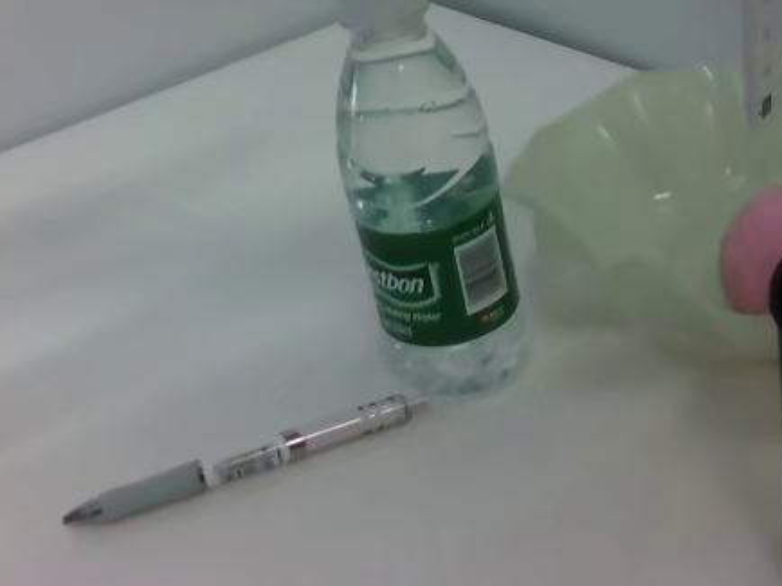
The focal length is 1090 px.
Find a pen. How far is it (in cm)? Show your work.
Position in the image: (186, 482)
Edge pixels: (64, 522), (426, 401)
Span in the image = √((426 - 64)² + (522 - 401)²) = 382 px
True span ≈ 14.9 cm
Depth = focal length · true span / span in the image = 1090 · 14.9 / 382 = 42.5 cm
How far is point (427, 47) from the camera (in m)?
0.39
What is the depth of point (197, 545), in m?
0.40
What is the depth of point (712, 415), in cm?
40.5
